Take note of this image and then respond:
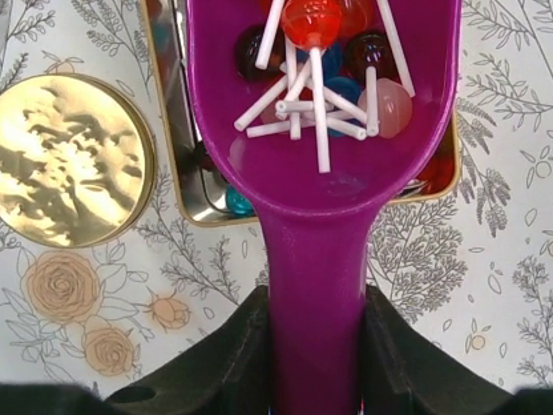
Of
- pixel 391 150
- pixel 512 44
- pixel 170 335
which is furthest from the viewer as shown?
pixel 170 335

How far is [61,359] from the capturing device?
11.13 inches

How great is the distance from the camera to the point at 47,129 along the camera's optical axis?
25.6 cm

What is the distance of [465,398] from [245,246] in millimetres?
202

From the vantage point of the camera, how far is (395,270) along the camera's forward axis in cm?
26.2

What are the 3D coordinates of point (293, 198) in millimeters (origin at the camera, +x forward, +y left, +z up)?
(111, -4, 2)

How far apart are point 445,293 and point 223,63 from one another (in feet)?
0.61

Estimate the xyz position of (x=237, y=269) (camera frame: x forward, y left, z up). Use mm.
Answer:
(268, 20, -32)

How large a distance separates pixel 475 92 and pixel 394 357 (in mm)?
193

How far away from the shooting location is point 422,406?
0.06 meters

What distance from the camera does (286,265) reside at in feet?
0.38

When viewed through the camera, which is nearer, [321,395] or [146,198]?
[321,395]

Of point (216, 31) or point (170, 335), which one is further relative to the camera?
point (170, 335)

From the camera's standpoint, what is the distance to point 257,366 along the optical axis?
95mm

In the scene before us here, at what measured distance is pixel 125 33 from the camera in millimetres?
259

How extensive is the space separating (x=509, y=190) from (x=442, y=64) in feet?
0.54

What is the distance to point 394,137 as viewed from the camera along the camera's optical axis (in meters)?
0.12

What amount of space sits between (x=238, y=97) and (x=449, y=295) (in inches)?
7.10

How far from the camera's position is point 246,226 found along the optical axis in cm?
26.5

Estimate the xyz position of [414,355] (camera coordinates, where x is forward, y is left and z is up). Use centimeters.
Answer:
(9.1, -2.5, -2.6)

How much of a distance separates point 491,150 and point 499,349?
104 mm

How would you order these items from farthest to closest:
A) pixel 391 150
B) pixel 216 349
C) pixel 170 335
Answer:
1. pixel 170 335
2. pixel 391 150
3. pixel 216 349

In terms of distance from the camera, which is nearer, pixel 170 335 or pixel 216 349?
pixel 216 349
